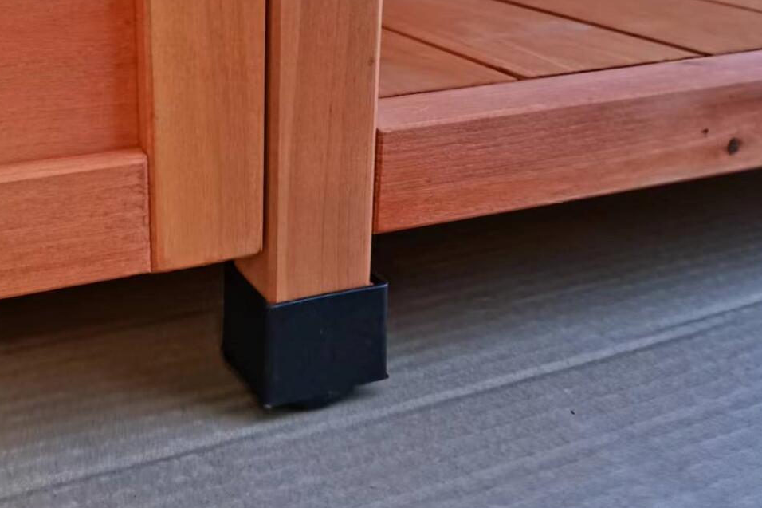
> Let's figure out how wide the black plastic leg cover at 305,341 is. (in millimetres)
32 millimetres
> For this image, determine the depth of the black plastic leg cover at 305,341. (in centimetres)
Around 40.7 centimetres.
